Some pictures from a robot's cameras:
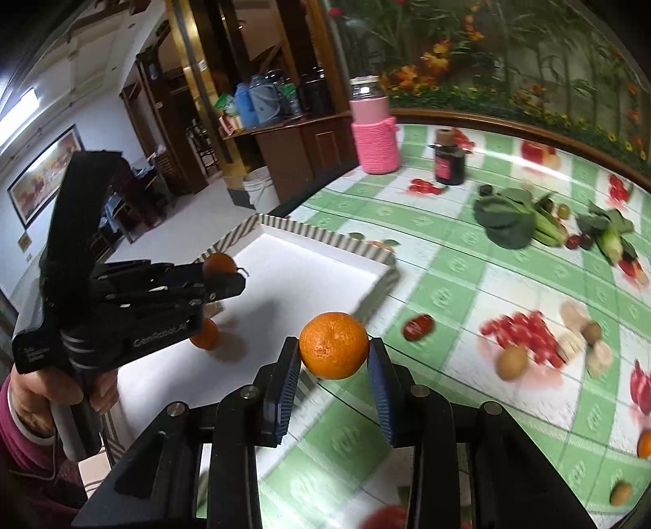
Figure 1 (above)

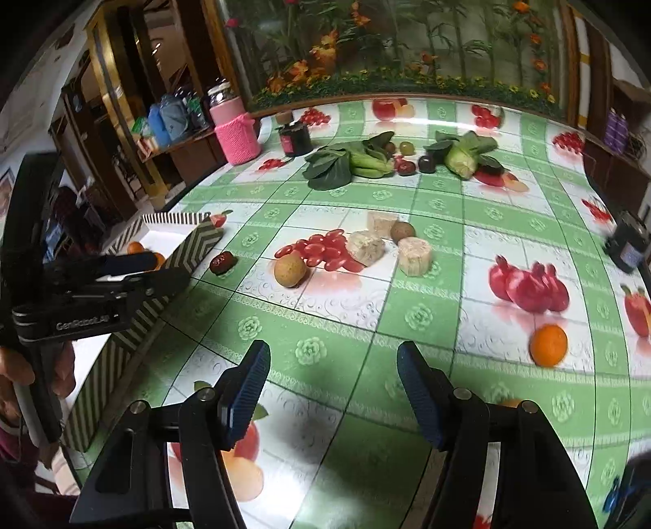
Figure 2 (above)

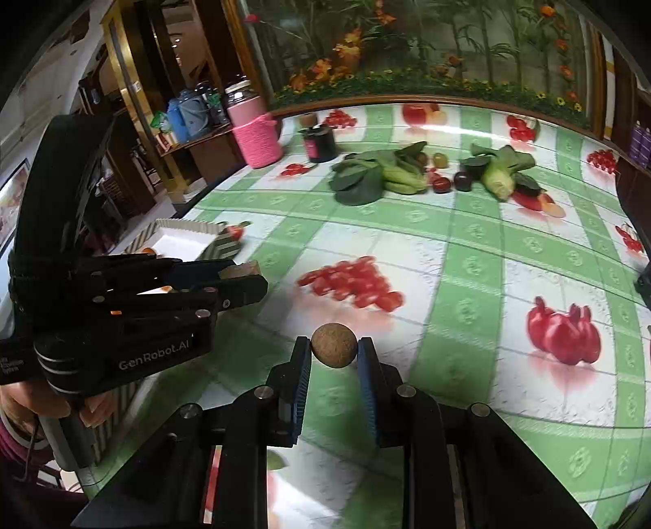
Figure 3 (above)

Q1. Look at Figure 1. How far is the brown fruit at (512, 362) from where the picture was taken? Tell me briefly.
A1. It's 14.2 centimetres away.

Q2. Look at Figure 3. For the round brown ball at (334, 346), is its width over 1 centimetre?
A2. Yes.

